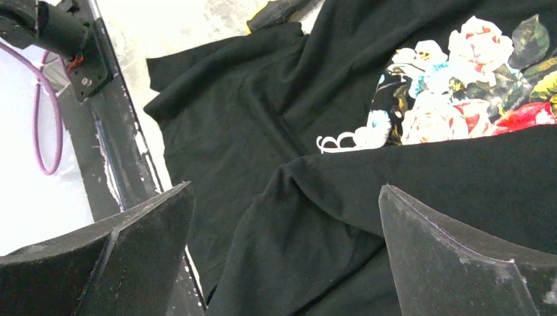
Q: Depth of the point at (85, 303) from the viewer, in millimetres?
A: Around 77 mm.
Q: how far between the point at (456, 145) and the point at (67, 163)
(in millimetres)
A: Around 519 mm.
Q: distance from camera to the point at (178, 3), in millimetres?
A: Around 446 mm.
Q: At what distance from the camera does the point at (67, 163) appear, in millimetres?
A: Around 499 mm.
